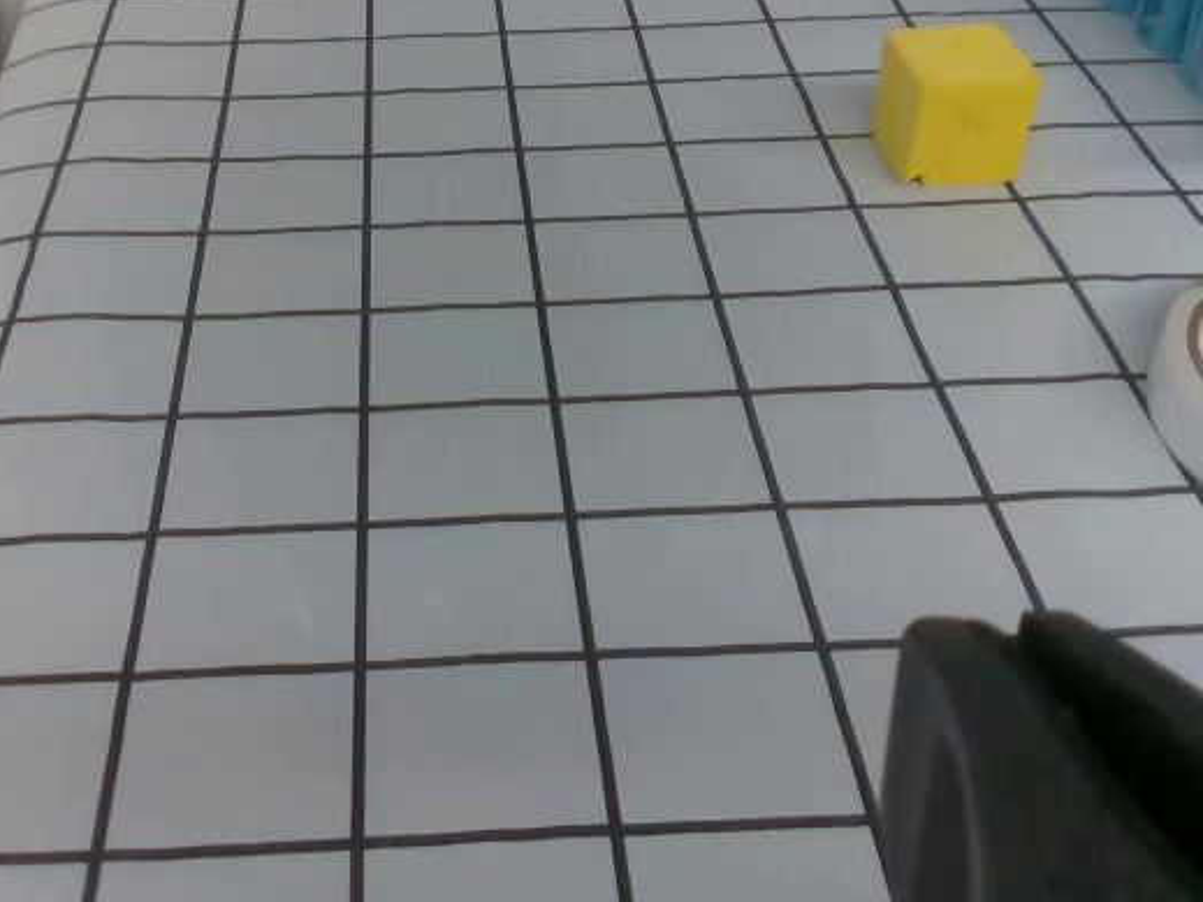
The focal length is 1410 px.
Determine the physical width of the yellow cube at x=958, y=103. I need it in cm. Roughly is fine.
Roughly 5 cm
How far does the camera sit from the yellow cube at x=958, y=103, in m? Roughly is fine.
Roughly 0.44 m
